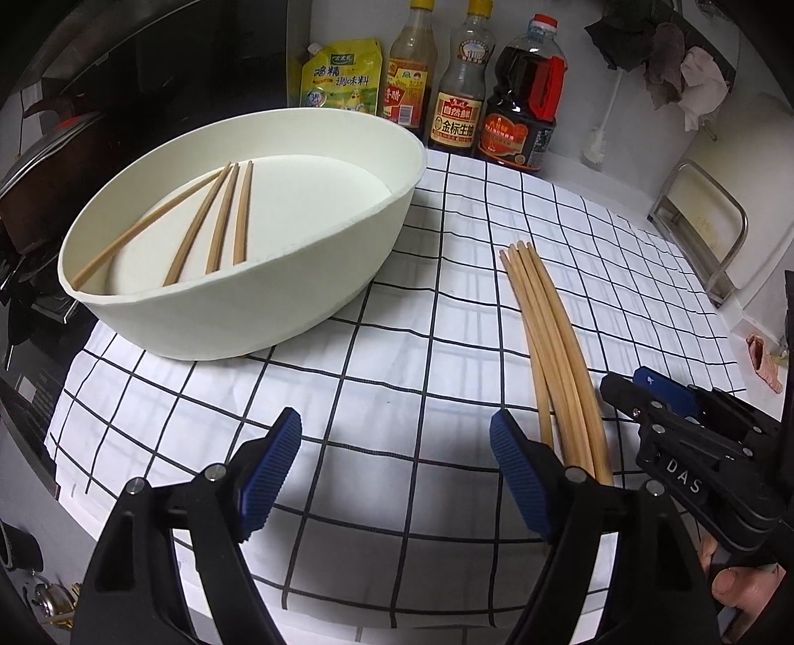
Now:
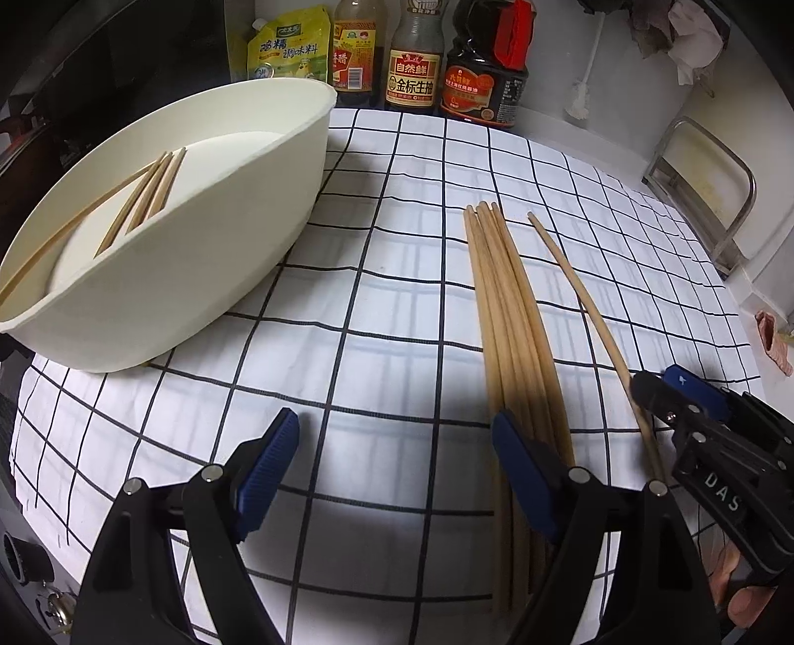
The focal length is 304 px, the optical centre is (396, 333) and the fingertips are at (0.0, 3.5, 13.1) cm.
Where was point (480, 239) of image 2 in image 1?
[522, 272]
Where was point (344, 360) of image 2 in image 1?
[433, 360]
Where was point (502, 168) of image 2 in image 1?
[533, 211]
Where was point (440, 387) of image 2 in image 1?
[503, 382]
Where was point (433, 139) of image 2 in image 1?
[475, 181]
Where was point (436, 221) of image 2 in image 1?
[488, 255]
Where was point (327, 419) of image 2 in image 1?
[424, 403]
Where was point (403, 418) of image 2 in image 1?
[479, 402]
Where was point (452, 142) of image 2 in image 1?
[491, 185]
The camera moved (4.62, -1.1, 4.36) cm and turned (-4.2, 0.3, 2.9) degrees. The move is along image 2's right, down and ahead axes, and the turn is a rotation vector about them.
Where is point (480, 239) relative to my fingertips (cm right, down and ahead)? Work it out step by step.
Match in image 1: (522, 272)
Lens distortion: too large to triangulate
Depth by eye ≈ 18.9 cm
Right of the camera ≈ 5.6 cm
Down from the camera ≈ -6.2 cm
From the fingertips = (right, down, depth) - fingertips = (5.6, -6.2, 18.9) - (0.0, 3.5, 13.1) = (5.6, -9.7, 5.8) cm
Would closing now pinch that exact spot? no
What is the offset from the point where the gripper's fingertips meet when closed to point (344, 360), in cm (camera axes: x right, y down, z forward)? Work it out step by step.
Match in image 1: (433, 360)
Lens distortion: small
With the camera's turn undone = (433, 360) rotated by (4.2, -0.3, -2.9) degrees = (432, 336)
Shift in x = 432 - 344 = 88 px
Pixels from centre = 432 - 396 = 36 px
Depth = (focal length · move right - pixels from centre · move ahead) / shift = (304 · 4.62 - 36 · 4.36) / 88 = (1404.48 - 156.96) / 88 = 1247.52 / 88 = 14.2 cm
Right of the camera = (x - centre x) · depth / focal length = (344 - 396) · 14.2 / 304 = -2.4 cm
Down from the camera = (y - centre y) · depth / focal length = (360 - 333) · 14.2 / 304 = 1.3 cm
From the fingertips = (right, down, depth) - fingertips = (-2.4, 1.3, 14.2) - (0.0, 3.5, 13.1) = (-2.4, -2.2, 1.1) cm
Would closing now pinch that exact spot? no
